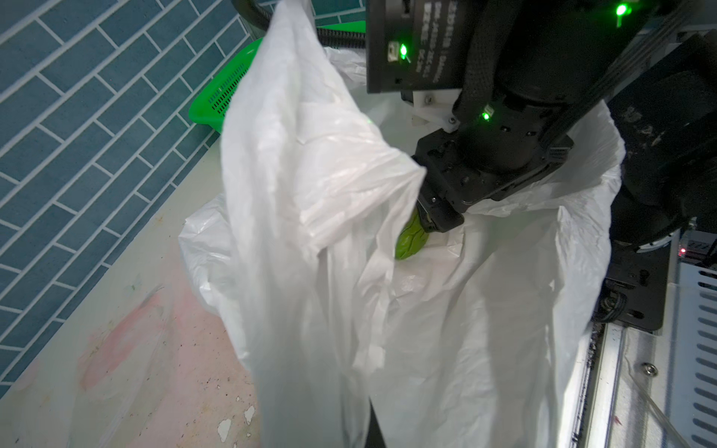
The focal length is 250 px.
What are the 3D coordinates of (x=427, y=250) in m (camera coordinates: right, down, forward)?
(0.092, 0.007, 0.295)

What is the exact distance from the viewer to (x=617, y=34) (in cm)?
9.5

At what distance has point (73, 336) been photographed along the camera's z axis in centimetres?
46.2

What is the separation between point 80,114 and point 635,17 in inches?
28.25

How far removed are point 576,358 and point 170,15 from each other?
0.86m

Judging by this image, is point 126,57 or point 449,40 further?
point 126,57

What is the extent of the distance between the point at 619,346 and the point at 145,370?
57.1cm

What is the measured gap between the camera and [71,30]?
43.1 cm

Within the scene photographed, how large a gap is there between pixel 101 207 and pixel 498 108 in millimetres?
706

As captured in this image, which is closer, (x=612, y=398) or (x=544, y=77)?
(x=544, y=77)

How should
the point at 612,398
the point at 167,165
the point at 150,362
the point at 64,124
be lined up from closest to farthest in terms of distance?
the point at 612,398 < the point at 150,362 < the point at 64,124 < the point at 167,165

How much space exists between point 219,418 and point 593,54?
42.4cm

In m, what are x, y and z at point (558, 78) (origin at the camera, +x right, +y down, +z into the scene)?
(0.092, -0.068, 0.111)

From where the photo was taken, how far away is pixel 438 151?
18.6 centimetres

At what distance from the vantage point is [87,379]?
404 mm

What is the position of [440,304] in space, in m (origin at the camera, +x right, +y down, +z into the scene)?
(0.097, 0.060, 0.266)

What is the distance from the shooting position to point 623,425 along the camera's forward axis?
19.9 centimetres

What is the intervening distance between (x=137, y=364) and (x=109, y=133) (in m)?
0.42

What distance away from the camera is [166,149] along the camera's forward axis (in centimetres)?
59.0

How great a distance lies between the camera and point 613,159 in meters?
0.17

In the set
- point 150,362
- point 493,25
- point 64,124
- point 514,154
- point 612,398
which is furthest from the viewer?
point 64,124

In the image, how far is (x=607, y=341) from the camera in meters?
0.23

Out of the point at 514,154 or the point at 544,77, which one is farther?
the point at 514,154
